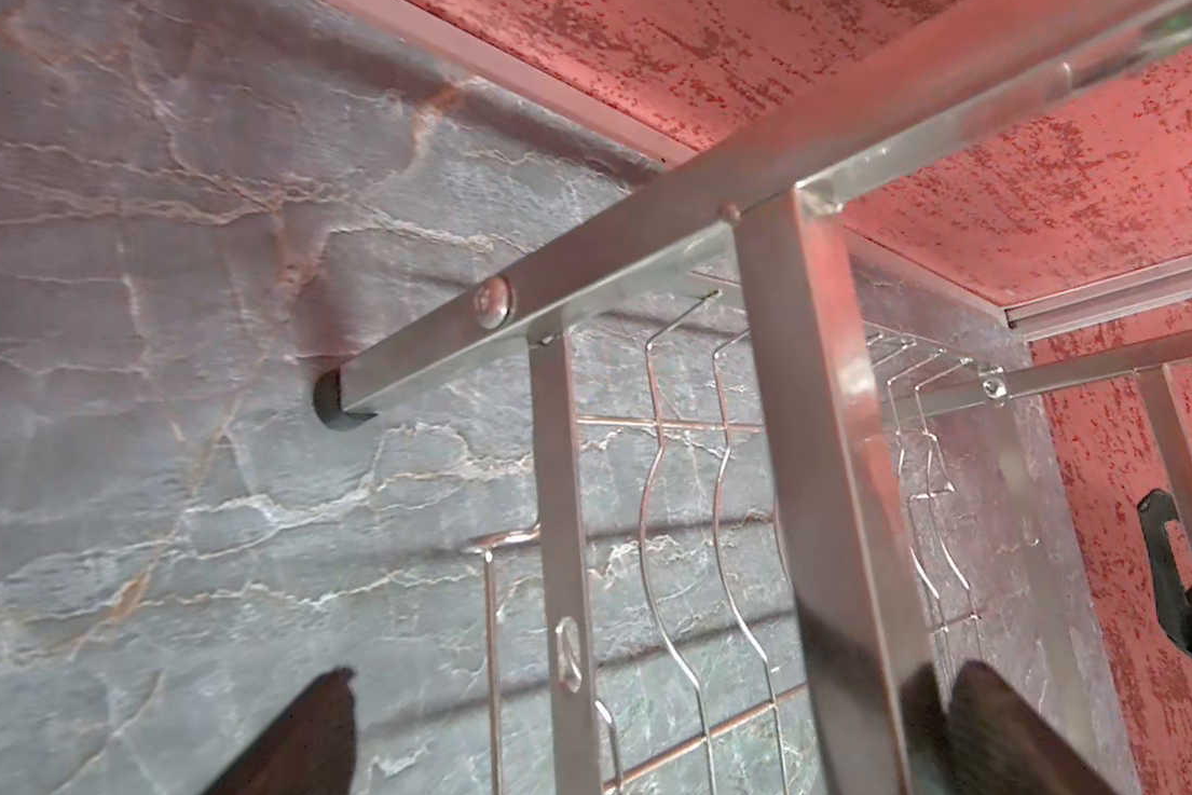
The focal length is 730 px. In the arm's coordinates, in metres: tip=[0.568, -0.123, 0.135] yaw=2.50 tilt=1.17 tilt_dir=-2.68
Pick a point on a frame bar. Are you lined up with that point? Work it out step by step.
Frame bar: at (877, 703)
Spot straight below the gripper: (274, 706)
Gap right in the image ≈ 0.007 m
Gap up in the image ≈ 0.000 m
Image right, in the arm's axes = (cos(yaw), sin(yaw)) = (cos(2.50), sin(2.50)) = (-0.801, 0.598)
Image up, in the arm's axes = (-sin(yaw), cos(yaw)) = (-0.598, -0.801)
Move = gap right × image right + gap up × image up = 0.007 × (-0.801, 0.598) + 0.000 × (-0.598, -0.801) = (-0.006, 0.004) m
Goal = tip + move = (0.568, -0.123) + (-0.006, 0.004) = (0.562, -0.119) m
Length of the move = √((-0.006)² + 0.004²) = 0.007 m
Lined up (within 0.02 m)? 0.007 < 0.02, so yes
